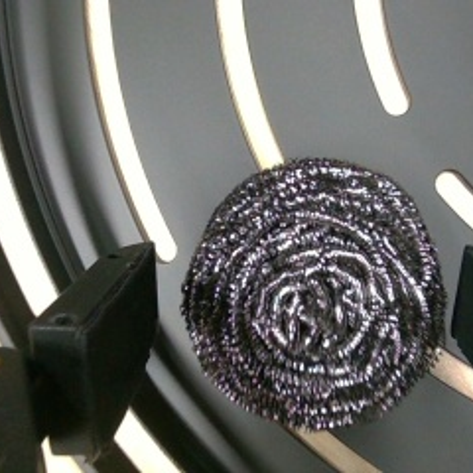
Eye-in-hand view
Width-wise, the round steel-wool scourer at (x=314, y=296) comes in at 5.8 centimeters.
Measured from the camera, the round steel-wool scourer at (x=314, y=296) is 9.1 centimeters away.
